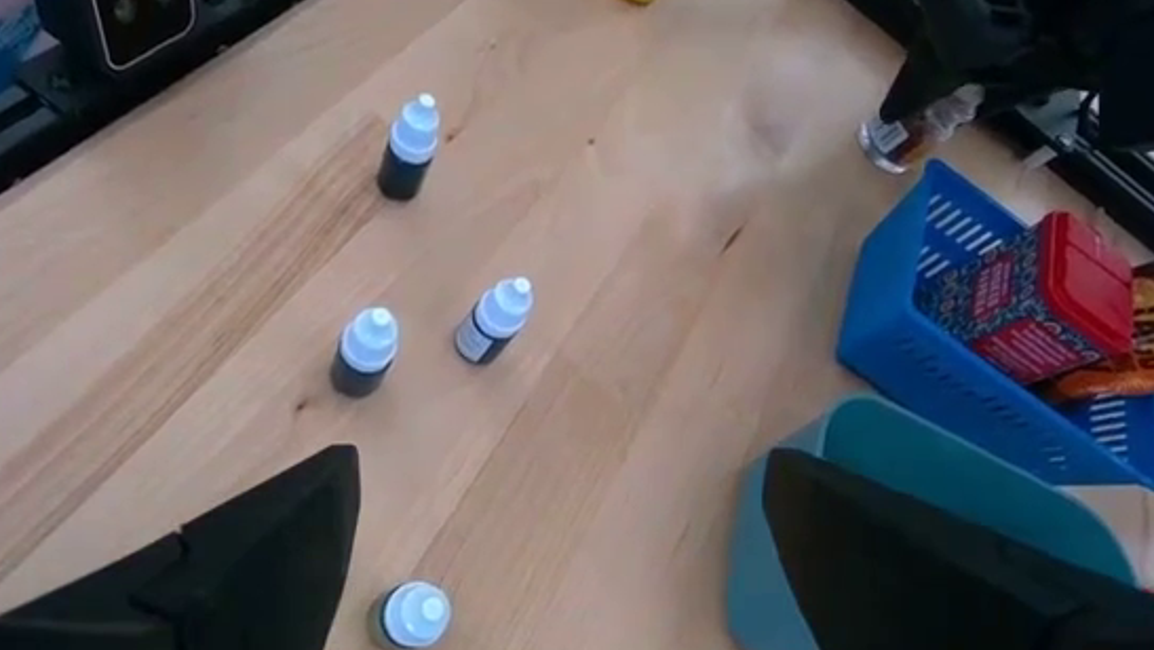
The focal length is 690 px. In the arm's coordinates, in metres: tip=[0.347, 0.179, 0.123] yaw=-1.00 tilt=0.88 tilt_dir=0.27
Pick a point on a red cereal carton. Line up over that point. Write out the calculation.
Red cereal carton: pixel (1030, 302)
Spot straight below the gripper: (421, 576)
Error right in the picture ~ 0.247 m
Error up in the picture ~ 0.118 m
Picture right, in the arm's axes = (cos(yaw), sin(yaw)) = (cos(-1.00), sin(-1.00)) = (0.540, -0.841)
Picture up, in the arm's axes = (-sin(yaw), cos(yaw)) = (0.841, 0.540)
Move = error right * picture right + error up * picture up = 0.247 * (0.540, -0.841) + 0.118 * (0.841, 0.540) = (0.233, -0.144) m
Target = tip + move = (0.347, 0.179) + (0.233, -0.144) = (0.580, 0.035) m
Distance to move = sqrt(0.233**2 + (-0.144)**2) = 0.274 m
Lined up before moving (within 0.02 m)? 0.274 >= 0.02, so no
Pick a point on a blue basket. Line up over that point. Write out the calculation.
Blue basket: pixel (1091, 442)
Spot straight below the gripper: (421, 576)
Error right in the picture ~ 0.288 m
Error up in the picture ~ 0.068 m
Picture right, in the arm's axes = (cos(yaw), sin(yaw)) = (cos(-1.00), sin(-1.00)) = (0.540, -0.841)
Picture up, in the arm's axes = (-sin(yaw), cos(yaw)) = (0.841, 0.540)
Move = error right * picture right + error up * picture up = 0.288 * (0.540, -0.841) + 0.068 * (0.841, 0.540) = (0.213, -0.205) m
Target = tip + move = (0.347, 0.179) + (0.213, -0.205) = (0.560, -0.026) m
Distance to move = sqrt(0.213**2 + (-0.205)**2) = 0.296 m
Lined up before moving (within 0.02 m)? 0.296 >= 0.02, so no
